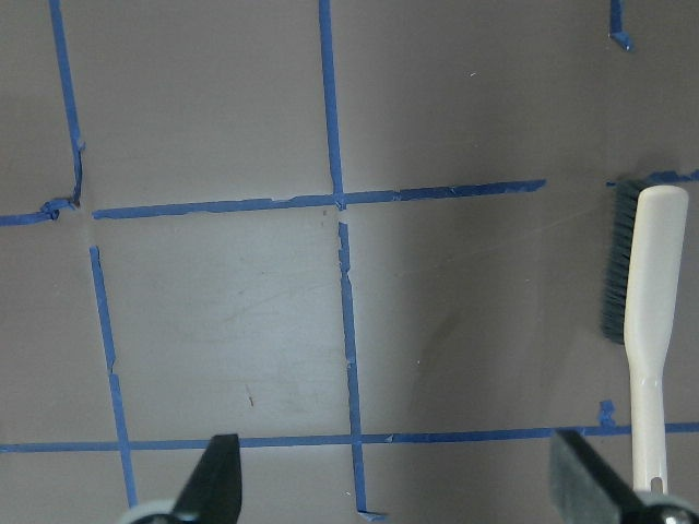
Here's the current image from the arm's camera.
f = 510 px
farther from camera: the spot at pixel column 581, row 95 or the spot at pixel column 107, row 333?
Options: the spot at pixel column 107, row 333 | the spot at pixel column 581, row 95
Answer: the spot at pixel column 107, row 333
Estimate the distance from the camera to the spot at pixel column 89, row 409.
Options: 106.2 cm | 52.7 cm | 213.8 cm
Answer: 52.7 cm
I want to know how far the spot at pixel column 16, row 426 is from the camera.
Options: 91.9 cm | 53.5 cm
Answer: 53.5 cm
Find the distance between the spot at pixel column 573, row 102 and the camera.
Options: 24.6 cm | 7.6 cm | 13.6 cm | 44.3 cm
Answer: 44.3 cm
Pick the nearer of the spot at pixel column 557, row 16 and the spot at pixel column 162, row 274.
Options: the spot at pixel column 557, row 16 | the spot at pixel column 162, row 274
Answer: the spot at pixel column 557, row 16
